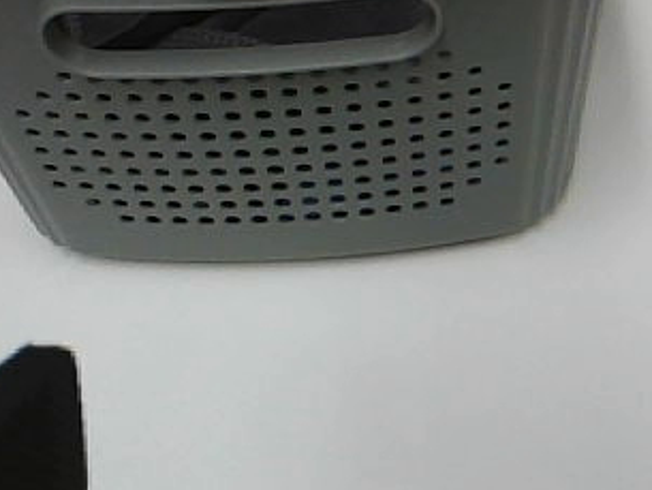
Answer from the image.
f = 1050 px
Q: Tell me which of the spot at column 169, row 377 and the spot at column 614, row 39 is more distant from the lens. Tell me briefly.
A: The spot at column 614, row 39, by depth.
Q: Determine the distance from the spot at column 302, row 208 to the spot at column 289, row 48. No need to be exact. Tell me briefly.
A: It comes to 84 millimeters.
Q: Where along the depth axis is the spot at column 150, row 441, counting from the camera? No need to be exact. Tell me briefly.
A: The camera is 396 millimeters from the spot at column 150, row 441.
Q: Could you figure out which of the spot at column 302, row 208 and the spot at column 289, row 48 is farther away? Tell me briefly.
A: The spot at column 302, row 208.
